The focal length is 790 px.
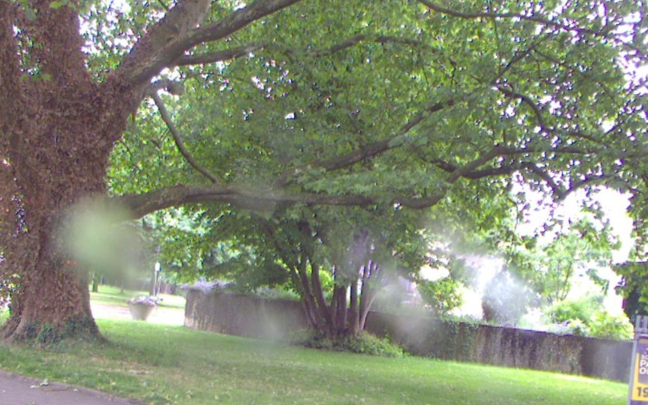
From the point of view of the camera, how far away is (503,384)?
18278 millimetres

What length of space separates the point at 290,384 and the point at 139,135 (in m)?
9.44

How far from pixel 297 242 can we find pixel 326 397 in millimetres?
11149

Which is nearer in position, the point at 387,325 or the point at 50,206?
the point at 50,206

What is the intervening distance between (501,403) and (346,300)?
13004 mm

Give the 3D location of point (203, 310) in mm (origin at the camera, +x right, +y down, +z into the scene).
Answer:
(-4595, 3968, 29930)

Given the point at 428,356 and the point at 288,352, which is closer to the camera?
the point at 288,352

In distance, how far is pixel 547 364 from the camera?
82.1 feet

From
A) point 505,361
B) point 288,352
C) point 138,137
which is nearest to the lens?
point 138,137

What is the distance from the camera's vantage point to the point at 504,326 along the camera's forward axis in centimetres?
2653

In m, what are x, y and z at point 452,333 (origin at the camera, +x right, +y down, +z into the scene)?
(4.27, 4.20, 26.26)

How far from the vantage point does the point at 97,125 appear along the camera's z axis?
13.8 metres

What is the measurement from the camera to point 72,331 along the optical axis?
13157 mm

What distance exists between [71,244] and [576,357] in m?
17.1

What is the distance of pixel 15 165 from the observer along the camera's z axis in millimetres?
12511

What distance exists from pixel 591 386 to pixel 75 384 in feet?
46.4

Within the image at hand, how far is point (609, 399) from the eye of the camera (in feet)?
55.2

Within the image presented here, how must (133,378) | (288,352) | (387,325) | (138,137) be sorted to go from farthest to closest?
(387,325), (288,352), (138,137), (133,378)

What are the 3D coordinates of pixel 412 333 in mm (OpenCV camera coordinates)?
(2999, 4286, 26814)

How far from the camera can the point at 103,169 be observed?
46.5ft

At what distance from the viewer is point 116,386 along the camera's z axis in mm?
10075

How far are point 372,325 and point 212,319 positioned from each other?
6.37 m
